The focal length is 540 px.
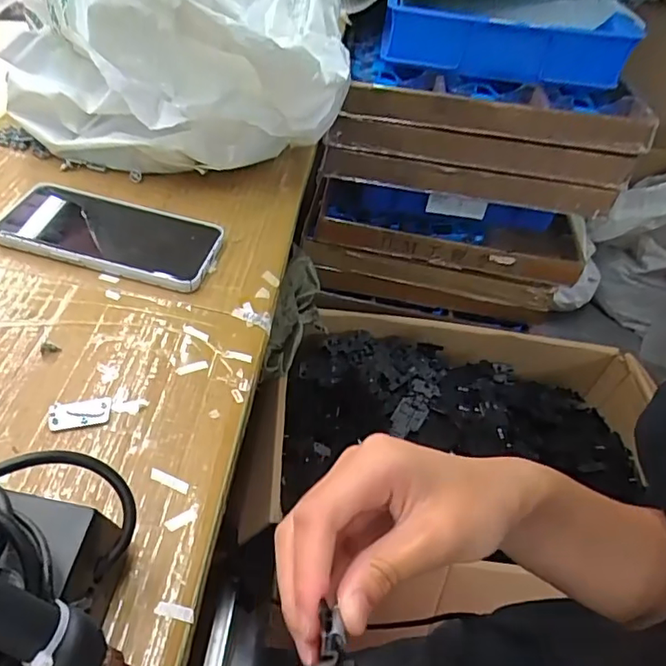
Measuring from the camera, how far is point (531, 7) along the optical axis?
96.2 cm

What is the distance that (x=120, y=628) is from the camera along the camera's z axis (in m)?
0.234

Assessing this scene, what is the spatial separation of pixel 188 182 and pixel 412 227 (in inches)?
23.68

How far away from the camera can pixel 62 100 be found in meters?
0.445

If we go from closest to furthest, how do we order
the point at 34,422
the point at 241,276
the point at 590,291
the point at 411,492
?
the point at 411,492 < the point at 34,422 < the point at 241,276 < the point at 590,291

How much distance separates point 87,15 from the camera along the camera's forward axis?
39.9 centimetres

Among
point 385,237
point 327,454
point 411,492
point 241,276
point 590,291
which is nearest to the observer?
point 411,492

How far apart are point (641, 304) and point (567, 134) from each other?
1.094m

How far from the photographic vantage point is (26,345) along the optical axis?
329 millimetres

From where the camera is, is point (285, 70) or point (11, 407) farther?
point (285, 70)

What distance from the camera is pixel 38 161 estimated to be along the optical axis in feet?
1.584

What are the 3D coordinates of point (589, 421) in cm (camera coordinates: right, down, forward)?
(45.4, 16.1, 102.5)

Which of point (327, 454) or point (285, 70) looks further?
point (327, 454)

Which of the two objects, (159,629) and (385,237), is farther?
(385,237)

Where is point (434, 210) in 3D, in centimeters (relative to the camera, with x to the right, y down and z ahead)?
(17.0, -21.0, 97.1)

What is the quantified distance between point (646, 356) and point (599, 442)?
94.7 cm

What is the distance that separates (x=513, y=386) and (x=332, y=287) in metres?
0.371

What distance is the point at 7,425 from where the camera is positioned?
0.289 metres

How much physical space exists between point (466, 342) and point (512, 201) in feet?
0.839

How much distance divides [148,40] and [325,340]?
2.136 ft

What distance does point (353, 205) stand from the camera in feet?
3.138

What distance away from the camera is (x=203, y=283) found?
405 mm

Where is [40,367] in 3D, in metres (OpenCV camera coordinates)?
(-0.184, 0.022, 0.320)
